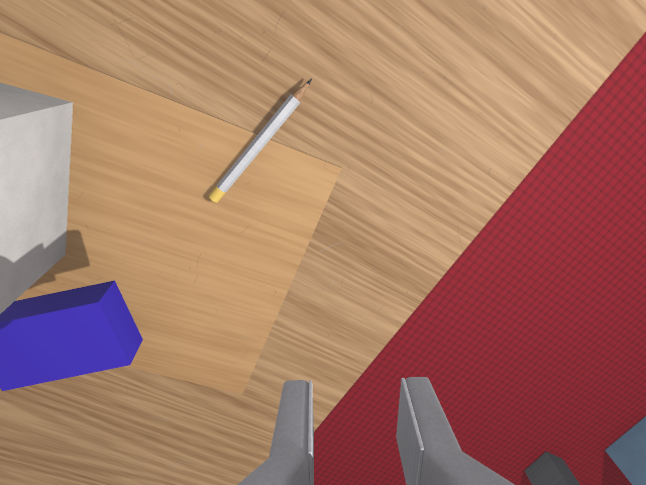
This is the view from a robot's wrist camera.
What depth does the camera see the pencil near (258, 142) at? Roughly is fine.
I'd say 27 centimetres.

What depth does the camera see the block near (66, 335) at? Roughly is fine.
I'd say 30 centimetres.

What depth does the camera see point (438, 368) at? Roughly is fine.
I'd say 122 centimetres.

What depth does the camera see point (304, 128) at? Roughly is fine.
I'd say 28 centimetres.

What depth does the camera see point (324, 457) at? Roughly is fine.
I'd say 135 centimetres.

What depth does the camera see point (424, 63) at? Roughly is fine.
I'd say 27 centimetres.

